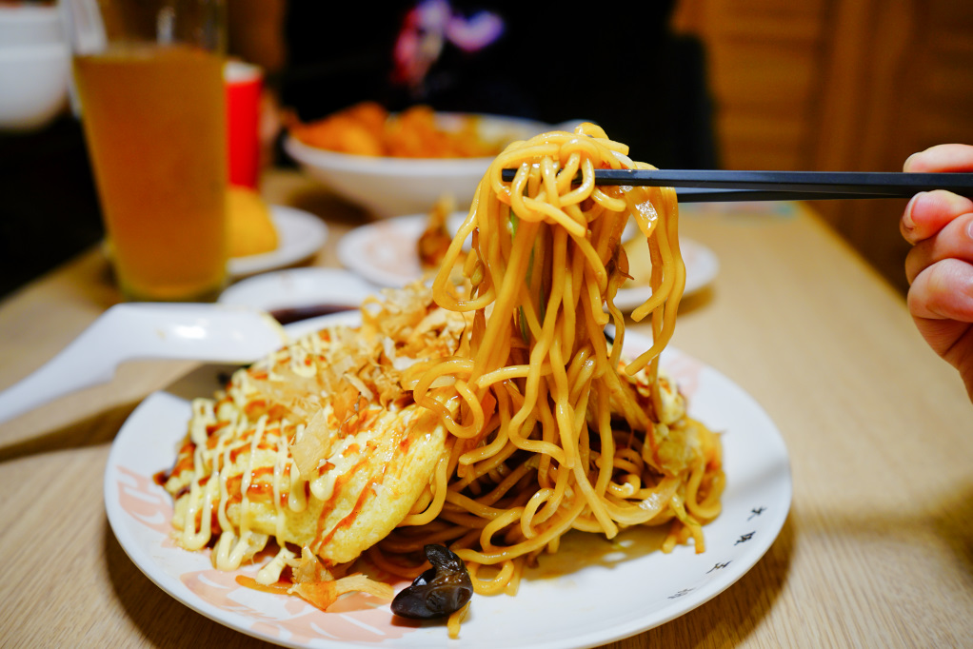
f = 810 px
Along the camera's viewing axis, the blurred plate of fried food seen at (404, 155) is 61 cm out.
From the lens, the white bowl seen at (409, 172) is about 56 cm away.
Taking the blurred plate of fried food seen at (404, 155) and the red plastic cup at their real sizes, the bigger is the blurred plate of fried food.
The length of the white saucer seen at (299, 290) is about 9 cm.
The object referred to as the white bowl seen at (409, 172) is roughly 19 cm long.
The depth at the white saucer seen at (299, 290) is 46 cm.
